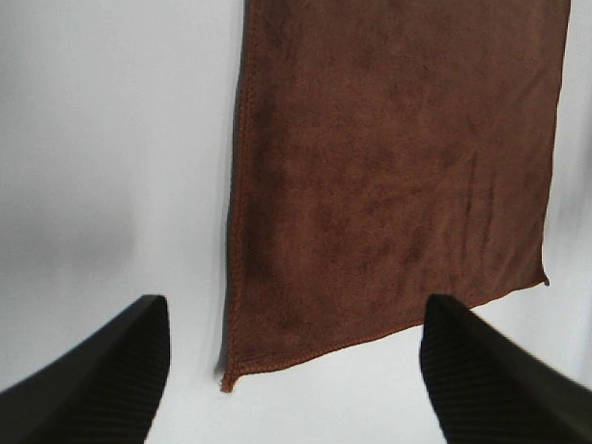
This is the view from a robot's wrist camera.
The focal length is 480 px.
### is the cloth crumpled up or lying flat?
Lying mostly flat

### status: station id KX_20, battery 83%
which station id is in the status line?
KX_20

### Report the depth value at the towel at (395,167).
From the viewpoint of this photo, the towel at (395,167) is 25.0 centimeters away.

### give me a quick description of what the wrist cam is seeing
A brown cloth is lying on a plain pale surface, with two blurry dark gripper fingertips showing at the bottom of the frame.

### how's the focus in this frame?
The cloth is fairly sharp, but the gripper tips up close are blurred.

